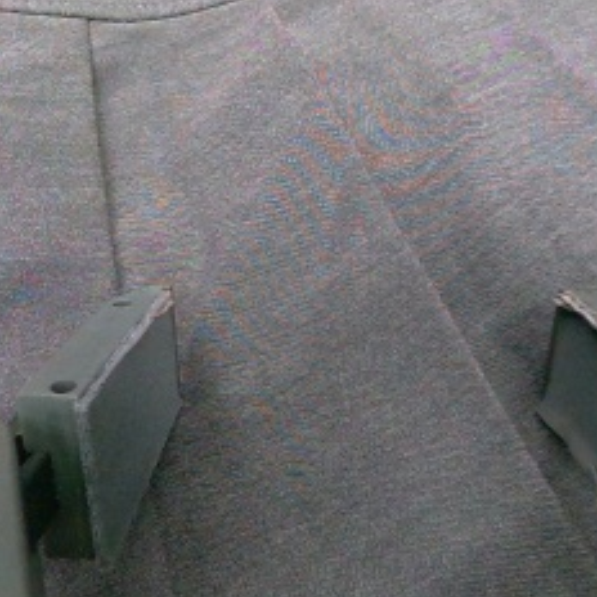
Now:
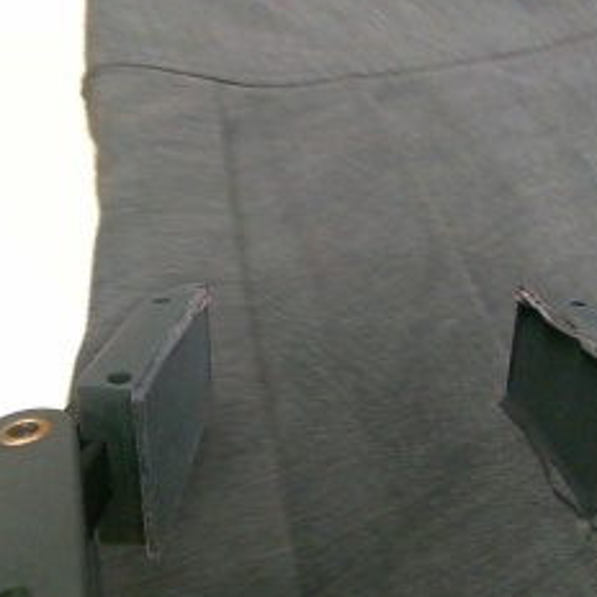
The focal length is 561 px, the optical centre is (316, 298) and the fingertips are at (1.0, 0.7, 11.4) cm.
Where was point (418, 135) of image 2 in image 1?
[337, 50]
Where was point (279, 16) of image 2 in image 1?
out of view
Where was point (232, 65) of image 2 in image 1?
out of view
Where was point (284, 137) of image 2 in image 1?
[171, 77]
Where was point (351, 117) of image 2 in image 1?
[253, 41]
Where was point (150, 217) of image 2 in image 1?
out of view
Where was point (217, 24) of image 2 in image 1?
out of view
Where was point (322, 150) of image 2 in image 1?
[219, 86]
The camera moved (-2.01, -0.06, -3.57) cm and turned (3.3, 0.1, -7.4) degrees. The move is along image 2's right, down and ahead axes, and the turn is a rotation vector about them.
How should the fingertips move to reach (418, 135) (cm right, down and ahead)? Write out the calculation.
In image 1: (337, 50)
Lens distortion: small
With the camera's turn undone = (337, 50) rotated by (-3.3, -0.1, 7.4) degrees = (365, 92)
Disparity in x = 365 - 418 = -53 px
Pixels from centre = 365 - 316 = 49 px
Depth = (focal length * move right - pixels from centre * move ahead) / disparity = (561 * (-2.01) - 49 * (-3.57)) / (-53) = (-1127.61 - (-174.93)) / (-53) = -952.68 / (-53) = 18.0 cm
Right of the camera = (x - centre x) * depth / focal length = (418 - 316) * 18.0 / 561 = 3.3 cm
Down from the camera = (y - centre y) * depth / focal length = (135 - 298) * 18.0 / 561 = -5.2 cm
Offset = (right, down, depth) - fingertips = (3.3, -5.2, 18.0) - (1.0, 0.7, 11.4) = (2.3, -5.9, 6.6) cm
Would the fingertips close on that exact spot? no
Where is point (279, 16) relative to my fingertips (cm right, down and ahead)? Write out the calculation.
In image 1: out of view, so can't triangulate
Estimated depth: about 21.9 cm
Right of the camera = (x - centre x) * depth / focal length = (279 - 316) * 21.9 / 561 = -1.4 cm
Down from the camera = (y - centre y) * depth / focal length = (16 - 298) * 21.9 / 561 = -11.0 cm
Offset = (right, down, depth) - fingertips = (-1.4, -11.0, 21.9) - (1.0, 0.7, 11.4) = (-2.4, -11.7, 10.5) cm
Would the fingertips close on that exact spot? no
